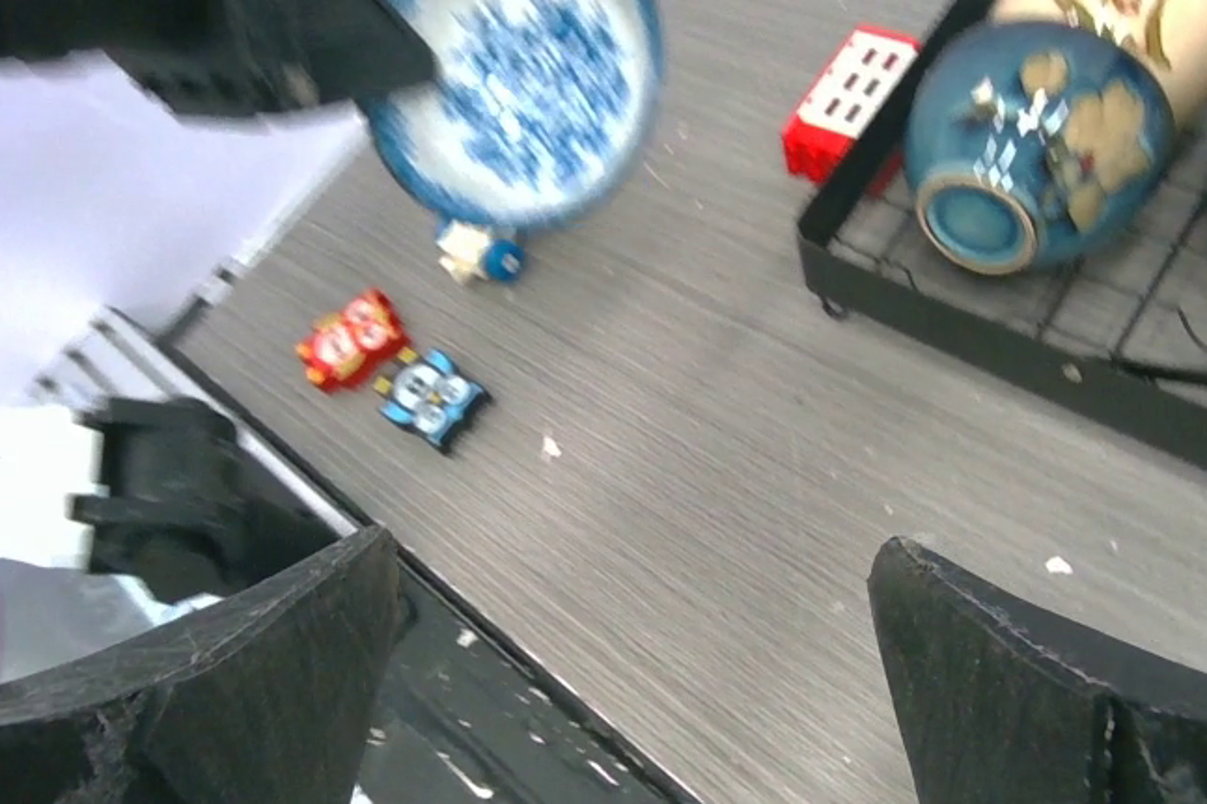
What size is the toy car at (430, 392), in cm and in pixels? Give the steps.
Real size ≈ 5.0 cm
Edges: (403, 428), (452, 365)
Size in the image = √((452 - 403)² + (428 - 365)²) = 80 px
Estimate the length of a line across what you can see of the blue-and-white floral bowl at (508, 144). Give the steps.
Real size ≈ 11.2 cm
Edges: (364, 114), (655, 114)
Size in the image = 655 - 364 = 291 px
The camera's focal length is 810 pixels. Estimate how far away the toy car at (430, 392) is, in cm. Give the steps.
Depth = focal length · real size / size in the image = 810 · 5.0 / 80 = 50.6 cm
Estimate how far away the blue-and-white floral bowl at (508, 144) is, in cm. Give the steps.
Depth = focal length · real size / size in the image = 810 · 11.2 / 291 = 31.2 cm
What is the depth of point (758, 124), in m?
0.541
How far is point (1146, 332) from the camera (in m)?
0.414
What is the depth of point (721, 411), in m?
0.464
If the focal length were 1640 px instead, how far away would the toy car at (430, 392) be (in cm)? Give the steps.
Depth = focal length · real size / size in the image = 1640 · 5.0 / 80 = 102.5 cm
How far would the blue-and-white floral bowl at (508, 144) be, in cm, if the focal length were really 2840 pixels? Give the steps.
Depth = focal length · real size / size in the image = 2840 · 11.2 / 291 = 109.3 cm
